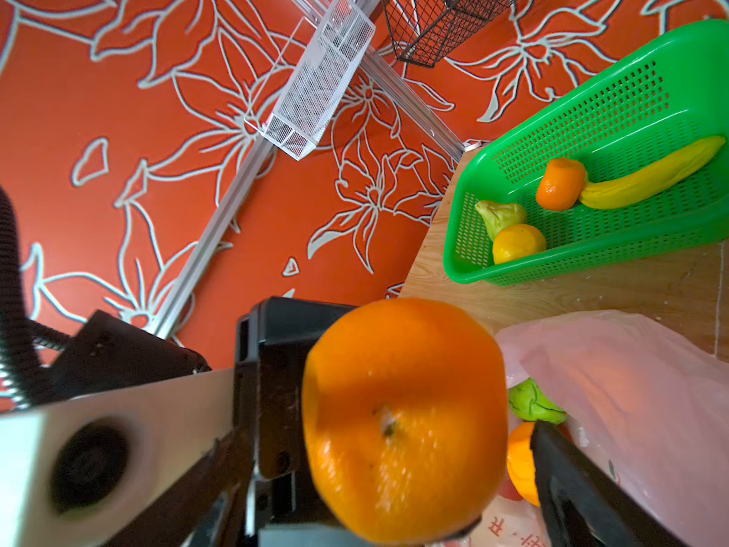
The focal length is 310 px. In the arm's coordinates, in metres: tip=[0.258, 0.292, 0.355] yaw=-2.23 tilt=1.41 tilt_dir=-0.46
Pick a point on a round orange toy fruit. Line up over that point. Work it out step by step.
Round orange toy fruit: pixel (405, 422)
Going straight down, the gripper lands at: (389, 439)
Offset right in the picture ≈ 0.011 m
Offset up in the picture ≈ 0.001 m
Picture right, in the arm's axes = (cos(yaw), sin(yaw)) = (cos(-2.23), sin(-2.23)) = (-0.612, -0.790)
Picture up, in the arm's axes = (-sin(yaw), cos(yaw)) = (0.790, -0.612)
Move = offset right × picture right + offset up × picture up = 0.011 × (-0.612, -0.790) + 0.001 × (0.790, -0.612) = (-0.006, -0.009) m
Target = tip + move = (0.258, 0.292) + (-0.006, -0.009) = (0.252, 0.283) m
Distance to move = √((-0.006)² + (-0.009)²) = 0.011 m
Lined up to begin with (within 0.02 m)? 0.011 < 0.02, so yes
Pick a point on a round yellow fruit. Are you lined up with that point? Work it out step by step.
Round yellow fruit: pixel (518, 242)
Going straight down, the gripper lands at: (389, 439)
Offset right in the picture ≈ -0.012 m (measured parallel to the ground, though from here the point appears right of the landing spot)
Offset up in the picture ≈ 0.308 m
Picture right, in the arm's axes = (cos(yaw), sin(yaw)) = (cos(-2.23), sin(-2.23)) = (-0.612, -0.790)
Picture up, in the arm's axes = (-sin(yaw), cos(yaw)) = (0.790, -0.612)
Move = offset right × picture right + offset up × picture up = -0.012 × (-0.612, -0.790) + 0.308 × (0.790, -0.612) = (0.251, -0.179) m
Target = tip + move = (0.258, 0.292) + (0.251, -0.179) = (0.509, 0.113) m
Distance to move = √(0.251² + (-0.179)²) = 0.308 m
Lined up (within 0.02 m)? 0.308 ≥ 0.02, so no
